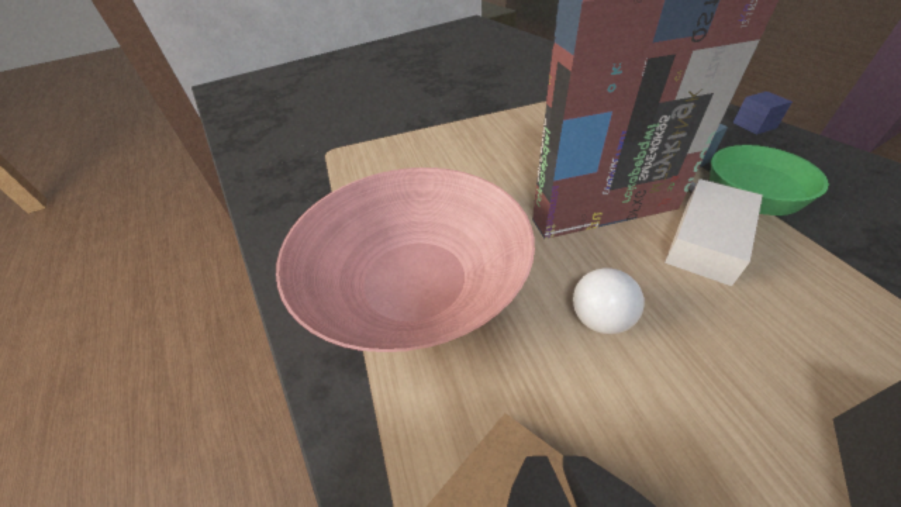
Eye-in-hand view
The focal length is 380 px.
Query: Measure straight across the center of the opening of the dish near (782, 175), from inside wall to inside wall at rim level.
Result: 3 in
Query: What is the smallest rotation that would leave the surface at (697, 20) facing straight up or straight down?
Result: 90°
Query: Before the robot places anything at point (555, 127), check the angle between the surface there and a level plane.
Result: 89°
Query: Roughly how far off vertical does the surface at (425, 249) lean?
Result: 88°
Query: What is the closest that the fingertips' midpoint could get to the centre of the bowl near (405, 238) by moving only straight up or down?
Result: 6 in
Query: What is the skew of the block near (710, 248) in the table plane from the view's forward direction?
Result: 38°
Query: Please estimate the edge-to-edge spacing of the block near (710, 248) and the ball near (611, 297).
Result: 2 in
